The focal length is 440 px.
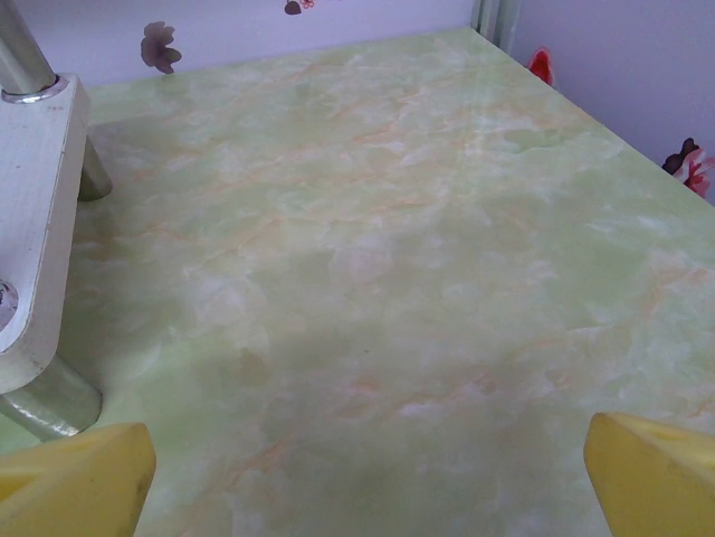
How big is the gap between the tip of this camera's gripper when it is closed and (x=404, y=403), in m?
0.09

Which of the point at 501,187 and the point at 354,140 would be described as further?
the point at 354,140

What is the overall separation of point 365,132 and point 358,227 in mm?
100

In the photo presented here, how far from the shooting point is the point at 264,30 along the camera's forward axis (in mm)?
390

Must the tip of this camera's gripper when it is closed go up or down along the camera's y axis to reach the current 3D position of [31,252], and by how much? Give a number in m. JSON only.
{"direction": "up", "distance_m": 0.042}

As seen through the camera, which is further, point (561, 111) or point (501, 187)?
point (561, 111)

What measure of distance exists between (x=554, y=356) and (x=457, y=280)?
57 mm

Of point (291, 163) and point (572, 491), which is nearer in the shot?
point (572, 491)

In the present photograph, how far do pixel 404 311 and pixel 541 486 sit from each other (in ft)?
0.29

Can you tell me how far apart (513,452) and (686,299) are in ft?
0.39

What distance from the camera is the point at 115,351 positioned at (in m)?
0.20

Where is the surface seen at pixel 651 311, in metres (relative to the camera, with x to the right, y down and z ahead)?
(0.135, 0.020, 0.200)

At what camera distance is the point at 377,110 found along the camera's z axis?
0.33 metres

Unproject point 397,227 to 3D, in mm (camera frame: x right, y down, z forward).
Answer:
(20, -23, 243)

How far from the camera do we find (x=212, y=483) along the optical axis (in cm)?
15.6

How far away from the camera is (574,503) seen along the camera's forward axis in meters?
0.15

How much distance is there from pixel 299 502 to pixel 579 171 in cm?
24.6

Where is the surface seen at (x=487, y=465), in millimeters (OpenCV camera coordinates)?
(46, 71, 157)

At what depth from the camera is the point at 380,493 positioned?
15.2 cm

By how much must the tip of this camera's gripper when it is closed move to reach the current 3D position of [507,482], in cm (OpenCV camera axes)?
(5.0, 3.9, 6.0)

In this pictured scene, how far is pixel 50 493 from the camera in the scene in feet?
0.21

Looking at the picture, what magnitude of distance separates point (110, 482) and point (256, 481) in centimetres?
8.6

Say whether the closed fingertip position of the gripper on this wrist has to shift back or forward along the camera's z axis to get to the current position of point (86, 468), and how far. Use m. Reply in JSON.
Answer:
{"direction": "back", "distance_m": 0.020}

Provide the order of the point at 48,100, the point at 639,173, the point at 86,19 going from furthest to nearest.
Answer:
1. the point at 86,19
2. the point at 639,173
3. the point at 48,100

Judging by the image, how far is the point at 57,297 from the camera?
0.481 feet

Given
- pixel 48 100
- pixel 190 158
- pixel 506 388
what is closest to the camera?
pixel 506 388

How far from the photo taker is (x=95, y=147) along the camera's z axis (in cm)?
31.1
